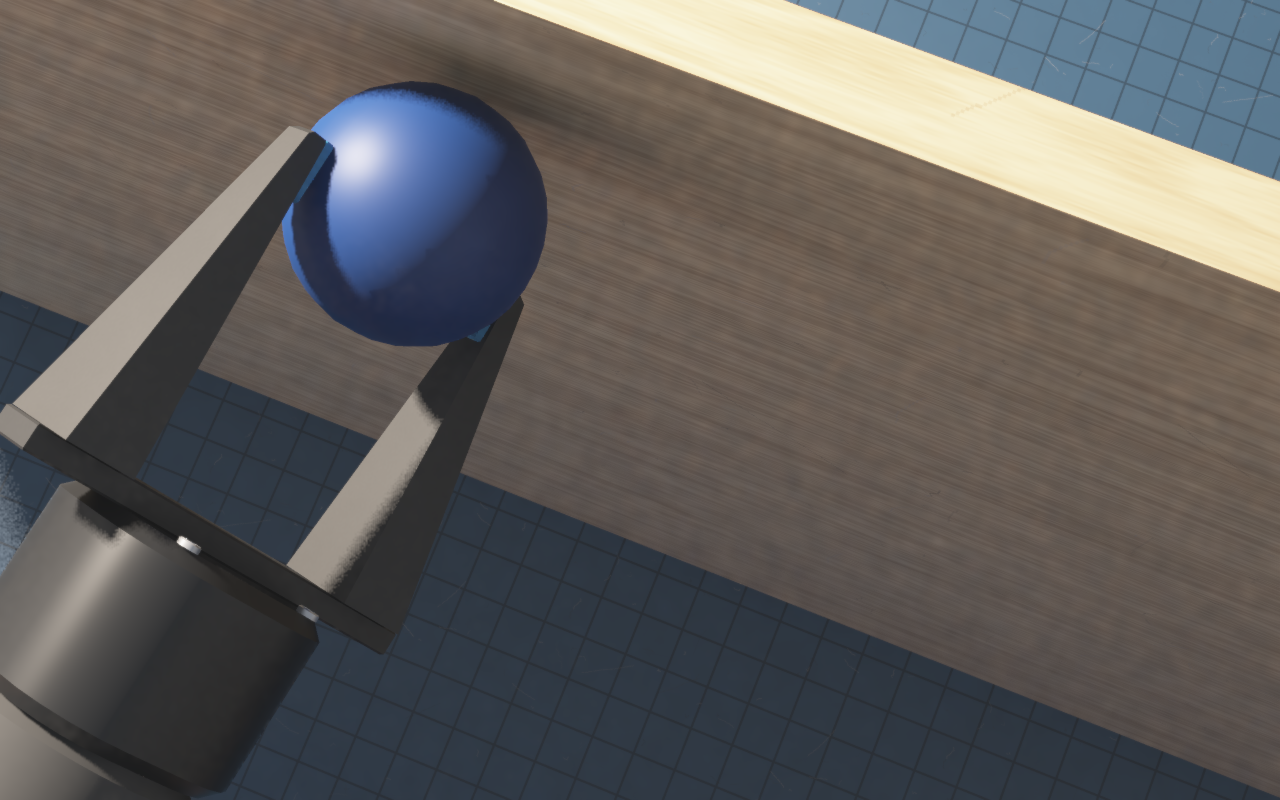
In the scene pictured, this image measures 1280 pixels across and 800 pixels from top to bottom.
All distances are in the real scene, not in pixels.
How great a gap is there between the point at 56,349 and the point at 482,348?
0.85 m

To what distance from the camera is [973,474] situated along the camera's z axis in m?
0.65

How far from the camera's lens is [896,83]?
0.40 metres

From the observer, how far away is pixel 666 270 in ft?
1.82

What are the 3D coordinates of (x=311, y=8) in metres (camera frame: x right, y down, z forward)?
(-0.071, -0.085, 0.453)

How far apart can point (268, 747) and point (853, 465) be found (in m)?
0.59

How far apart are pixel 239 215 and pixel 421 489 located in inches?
3.06

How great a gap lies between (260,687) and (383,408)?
0.66m

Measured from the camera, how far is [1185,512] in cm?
58.9

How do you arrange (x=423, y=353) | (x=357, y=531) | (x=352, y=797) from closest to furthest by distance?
(x=357, y=531) → (x=423, y=353) → (x=352, y=797)

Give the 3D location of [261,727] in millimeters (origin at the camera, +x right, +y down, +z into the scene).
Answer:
(-78, 68, 432)

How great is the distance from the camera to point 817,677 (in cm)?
120.0

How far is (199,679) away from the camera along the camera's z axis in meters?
0.41

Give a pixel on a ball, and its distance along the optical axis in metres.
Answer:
(418, 215), 0.422 metres

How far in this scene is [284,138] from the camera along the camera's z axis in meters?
0.43

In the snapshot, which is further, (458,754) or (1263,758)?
(458,754)

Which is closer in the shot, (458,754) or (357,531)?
(357,531)

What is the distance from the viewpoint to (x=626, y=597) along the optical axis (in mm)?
1212
